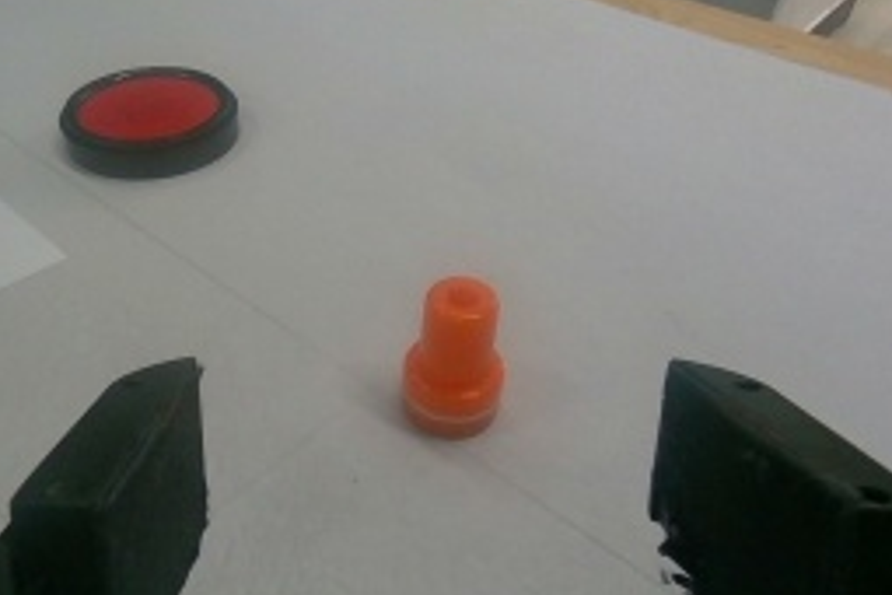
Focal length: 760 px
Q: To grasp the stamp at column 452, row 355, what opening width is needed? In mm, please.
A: 24 mm
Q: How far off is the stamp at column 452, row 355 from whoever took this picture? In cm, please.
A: 18.5 cm
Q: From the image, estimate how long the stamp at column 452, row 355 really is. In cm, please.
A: 4.2 cm
